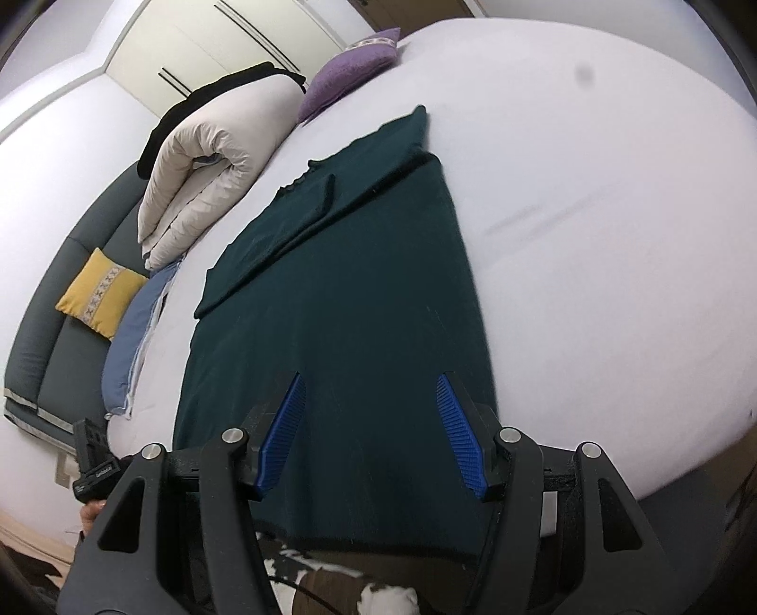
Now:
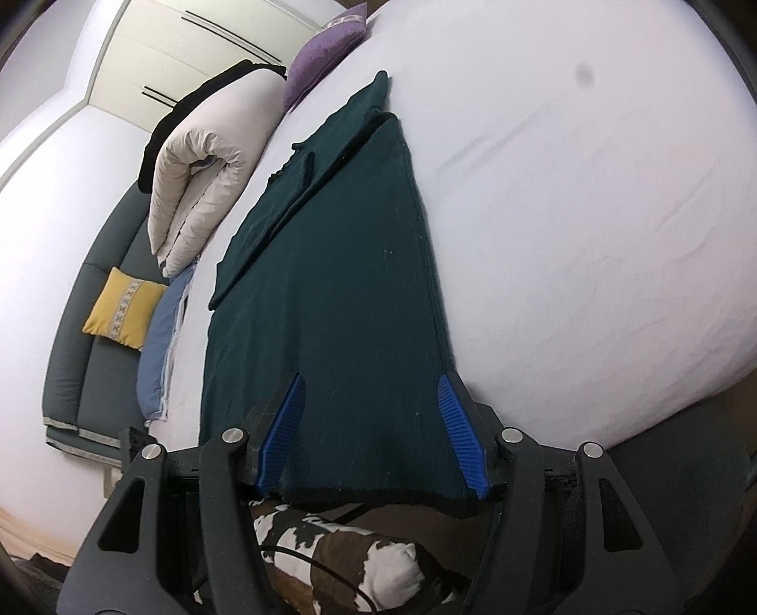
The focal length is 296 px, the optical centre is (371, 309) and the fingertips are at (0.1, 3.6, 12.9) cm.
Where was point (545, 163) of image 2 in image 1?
[600, 247]
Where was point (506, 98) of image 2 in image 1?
[561, 168]
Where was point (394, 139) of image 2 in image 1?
[438, 185]
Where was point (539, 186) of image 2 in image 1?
[593, 268]
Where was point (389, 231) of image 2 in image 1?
[432, 283]
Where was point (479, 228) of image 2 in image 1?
[531, 299]
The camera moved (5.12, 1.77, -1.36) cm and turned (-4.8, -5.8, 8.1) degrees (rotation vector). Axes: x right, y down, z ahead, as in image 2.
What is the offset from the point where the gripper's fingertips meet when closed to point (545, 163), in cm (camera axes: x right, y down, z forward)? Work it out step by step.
In image 1: (600, 247)
Lens distortion: too large to triangulate
Depth ≈ 14.6 cm
Right of the camera ≈ 11.0 cm
Down from the camera ≈ -9.2 cm
Offset = (right, down, depth) - fingertips = (11.0, -9.2, 14.6) - (0.1, 3.6, 12.9) = (10.9, -12.8, 1.7) cm
Between the fingers? no
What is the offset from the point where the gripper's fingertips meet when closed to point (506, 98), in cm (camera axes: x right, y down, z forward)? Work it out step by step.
In image 1: (561, 168)
Lens distortion: too large to triangulate
Depth ≈ 18.6 cm
Right of the camera ≈ 11.7 cm
Down from the camera ≈ -18.2 cm
Offset = (right, down, depth) - fingertips = (11.7, -18.2, 18.6) - (0.1, 3.6, 12.9) = (11.6, -21.8, 5.7) cm
Between the fingers? no
